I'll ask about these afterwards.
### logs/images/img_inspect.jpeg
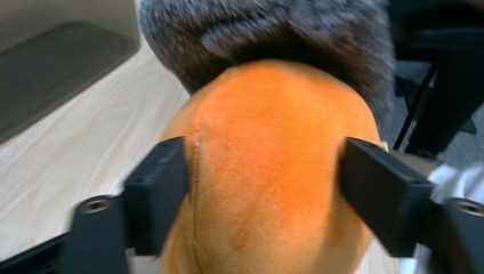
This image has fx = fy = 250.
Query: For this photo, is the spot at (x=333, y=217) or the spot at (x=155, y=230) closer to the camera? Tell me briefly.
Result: Closer: the spot at (x=155, y=230)
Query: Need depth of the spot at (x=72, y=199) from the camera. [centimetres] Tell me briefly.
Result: Depth: 17 centimeters.
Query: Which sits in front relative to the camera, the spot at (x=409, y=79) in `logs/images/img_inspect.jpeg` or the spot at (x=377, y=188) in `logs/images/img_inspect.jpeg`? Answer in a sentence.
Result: The nearer one is the spot at (x=377, y=188) in `logs/images/img_inspect.jpeg`.
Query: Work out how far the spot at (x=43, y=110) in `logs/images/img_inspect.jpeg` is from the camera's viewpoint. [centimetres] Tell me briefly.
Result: Somewhere near 22 centimeters.
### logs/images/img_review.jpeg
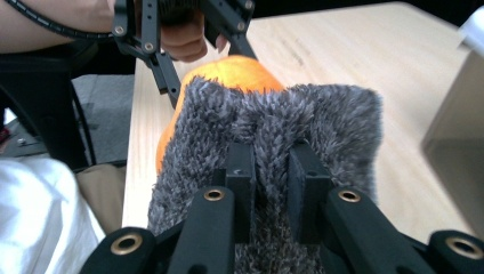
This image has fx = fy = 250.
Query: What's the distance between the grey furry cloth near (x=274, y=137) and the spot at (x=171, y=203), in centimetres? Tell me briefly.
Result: About 5 centimeters.
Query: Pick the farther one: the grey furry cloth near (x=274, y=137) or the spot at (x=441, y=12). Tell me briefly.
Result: the spot at (x=441, y=12)
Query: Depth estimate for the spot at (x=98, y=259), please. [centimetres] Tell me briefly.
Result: Around 5 centimeters.
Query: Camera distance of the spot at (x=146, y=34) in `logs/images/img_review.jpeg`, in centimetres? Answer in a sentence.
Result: Its depth is about 17 centimeters.
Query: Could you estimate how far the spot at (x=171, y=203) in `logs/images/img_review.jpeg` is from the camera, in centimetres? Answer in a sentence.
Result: It's about 10 centimeters away.
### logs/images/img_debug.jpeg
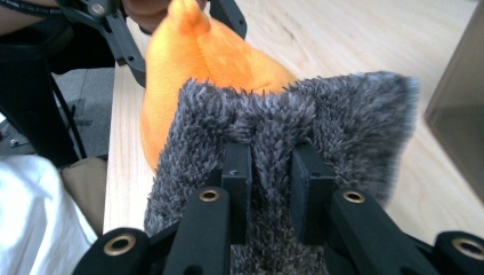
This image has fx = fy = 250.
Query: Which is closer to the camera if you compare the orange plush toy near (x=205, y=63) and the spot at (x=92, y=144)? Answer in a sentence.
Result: That would be the orange plush toy near (x=205, y=63).
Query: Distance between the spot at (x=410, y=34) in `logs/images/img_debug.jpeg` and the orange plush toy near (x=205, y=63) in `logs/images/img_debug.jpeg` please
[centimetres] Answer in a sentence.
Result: That's roughly 37 centimeters.
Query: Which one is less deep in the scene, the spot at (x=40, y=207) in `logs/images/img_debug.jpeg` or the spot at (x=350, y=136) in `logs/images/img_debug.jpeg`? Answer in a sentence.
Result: The spot at (x=350, y=136) in `logs/images/img_debug.jpeg` is nearer the lens.
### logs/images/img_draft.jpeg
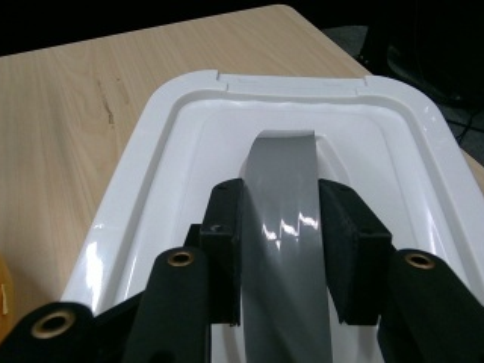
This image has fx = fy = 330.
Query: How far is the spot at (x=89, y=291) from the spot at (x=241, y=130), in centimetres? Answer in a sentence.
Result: The distance is about 11 centimeters.
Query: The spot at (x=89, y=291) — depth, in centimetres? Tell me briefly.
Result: Estimated at 10 centimeters.
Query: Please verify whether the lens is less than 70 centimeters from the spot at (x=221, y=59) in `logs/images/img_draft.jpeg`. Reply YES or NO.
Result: YES.
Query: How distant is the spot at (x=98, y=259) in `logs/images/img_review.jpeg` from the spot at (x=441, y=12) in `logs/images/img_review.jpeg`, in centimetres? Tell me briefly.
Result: Looks like 176 centimeters.
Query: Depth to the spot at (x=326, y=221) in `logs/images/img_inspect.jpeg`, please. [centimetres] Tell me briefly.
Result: About 8 centimeters.
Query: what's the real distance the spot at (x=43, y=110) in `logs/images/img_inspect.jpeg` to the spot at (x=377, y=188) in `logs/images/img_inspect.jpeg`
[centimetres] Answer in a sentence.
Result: I'd say 27 centimeters.
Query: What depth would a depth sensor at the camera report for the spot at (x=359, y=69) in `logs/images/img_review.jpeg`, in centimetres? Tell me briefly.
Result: 39 centimeters, roughly.
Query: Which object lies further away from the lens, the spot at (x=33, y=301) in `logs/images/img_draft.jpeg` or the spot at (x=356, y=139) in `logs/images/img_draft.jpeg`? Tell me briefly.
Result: the spot at (x=33, y=301) in `logs/images/img_draft.jpeg`
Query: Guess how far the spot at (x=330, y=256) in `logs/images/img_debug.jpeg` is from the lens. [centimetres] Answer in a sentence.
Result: That's 7 centimeters.
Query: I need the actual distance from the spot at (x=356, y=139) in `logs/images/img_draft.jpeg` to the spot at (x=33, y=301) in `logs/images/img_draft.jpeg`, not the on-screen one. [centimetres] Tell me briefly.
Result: Around 26 centimeters.
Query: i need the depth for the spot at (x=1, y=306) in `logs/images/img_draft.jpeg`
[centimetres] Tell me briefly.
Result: 20 centimeters or so.
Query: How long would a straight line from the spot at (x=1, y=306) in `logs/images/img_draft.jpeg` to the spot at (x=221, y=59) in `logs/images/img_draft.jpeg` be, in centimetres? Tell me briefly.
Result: Roughly 38 centimeters in a straight line.
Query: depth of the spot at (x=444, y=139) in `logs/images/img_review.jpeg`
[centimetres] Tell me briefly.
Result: Close to 24 centimeters.
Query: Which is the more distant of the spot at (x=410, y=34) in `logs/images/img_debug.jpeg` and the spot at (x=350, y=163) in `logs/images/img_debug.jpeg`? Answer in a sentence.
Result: The spot at (x=410, y=34) in `logs/images/img_debug.jpeg` is the more distant one.
